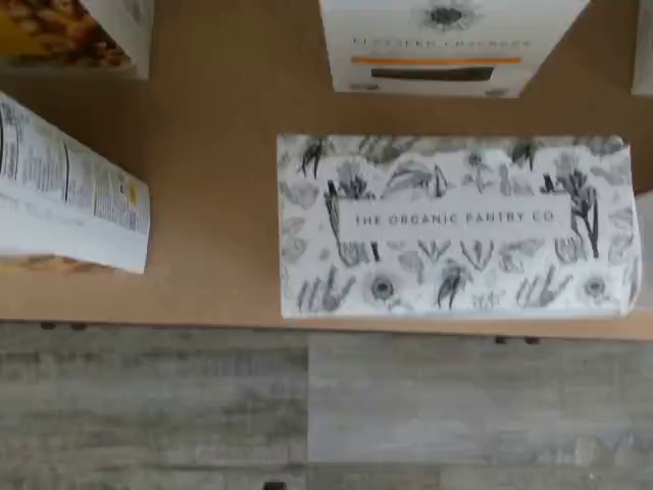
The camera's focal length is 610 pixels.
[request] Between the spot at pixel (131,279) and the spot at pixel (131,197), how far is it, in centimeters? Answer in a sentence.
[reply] As the crow flies, the spot at pixel (131,197) to the spot at pixel (131,279) is 6.1 cm.
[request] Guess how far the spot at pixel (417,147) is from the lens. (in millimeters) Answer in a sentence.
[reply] Measured from the camera, the spot at pixel (417,147) is 209 mm away.
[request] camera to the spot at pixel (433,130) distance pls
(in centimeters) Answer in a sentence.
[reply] In camera coordinates, the spot at pixel (433,130) has a depth of 40.4 cm.
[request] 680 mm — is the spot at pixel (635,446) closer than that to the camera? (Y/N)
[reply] Y
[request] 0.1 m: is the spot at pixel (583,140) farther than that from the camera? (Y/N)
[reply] Y
